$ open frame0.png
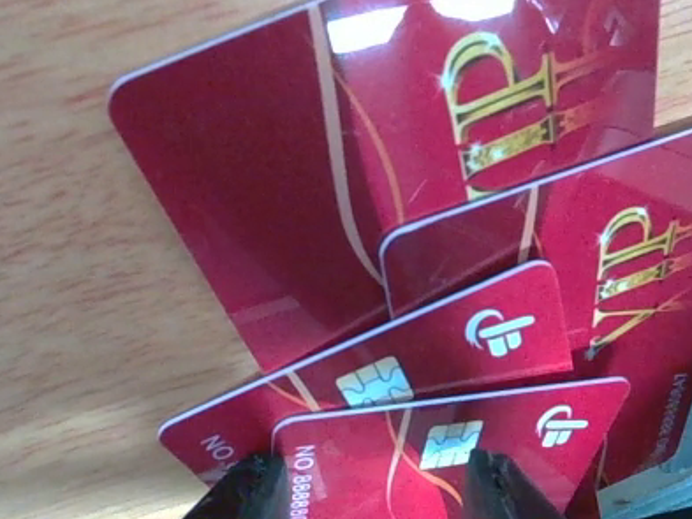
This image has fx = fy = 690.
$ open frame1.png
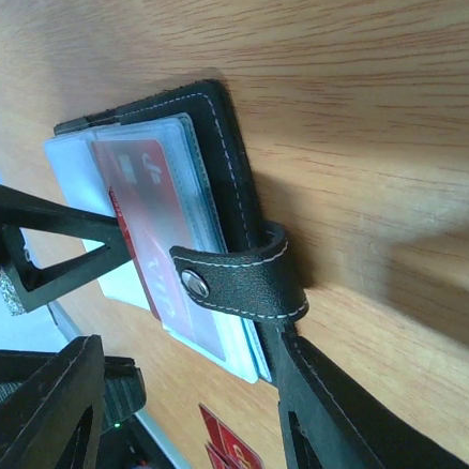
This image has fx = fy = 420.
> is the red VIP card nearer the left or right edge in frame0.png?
right
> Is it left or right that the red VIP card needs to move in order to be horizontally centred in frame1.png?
right
